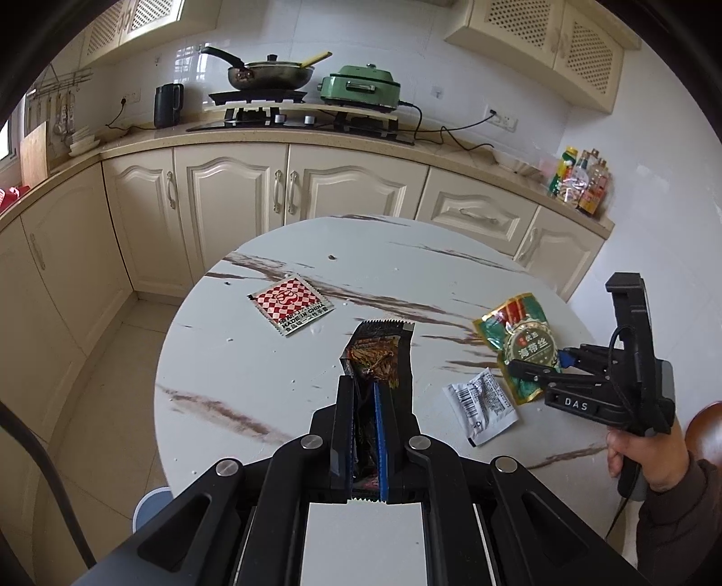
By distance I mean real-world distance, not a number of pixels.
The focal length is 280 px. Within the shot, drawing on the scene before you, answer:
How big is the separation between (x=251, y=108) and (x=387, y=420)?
3.618ft

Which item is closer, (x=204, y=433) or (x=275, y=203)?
(x=204, y=433)

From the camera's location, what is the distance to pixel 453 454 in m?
0.071

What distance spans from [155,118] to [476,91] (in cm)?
154.6

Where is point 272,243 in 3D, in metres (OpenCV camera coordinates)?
(-0.118, -0.095, 0.365)

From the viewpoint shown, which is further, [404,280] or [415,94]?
[415,94]

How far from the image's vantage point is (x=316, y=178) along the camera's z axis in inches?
29.77

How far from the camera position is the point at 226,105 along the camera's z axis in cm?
69.5

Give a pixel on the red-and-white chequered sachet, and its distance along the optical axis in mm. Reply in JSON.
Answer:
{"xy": [291, 304], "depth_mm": 283}

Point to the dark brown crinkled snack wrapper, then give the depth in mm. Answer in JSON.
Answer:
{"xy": [380, 355], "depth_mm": 126}

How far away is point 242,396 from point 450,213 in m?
0.814

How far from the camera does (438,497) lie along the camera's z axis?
55 mm

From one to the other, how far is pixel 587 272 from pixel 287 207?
1.254m

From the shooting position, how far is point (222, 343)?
0.770 feet

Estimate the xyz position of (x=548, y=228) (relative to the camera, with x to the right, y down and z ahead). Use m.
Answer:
(0.678, -0.303, 0.811)

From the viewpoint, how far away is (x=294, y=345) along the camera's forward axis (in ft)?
0.818

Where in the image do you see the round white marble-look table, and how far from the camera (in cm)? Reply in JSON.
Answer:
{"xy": [270, 360], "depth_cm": 23.2}

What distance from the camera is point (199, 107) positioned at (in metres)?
0.954

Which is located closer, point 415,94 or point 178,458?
point 178,458

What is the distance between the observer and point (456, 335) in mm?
295
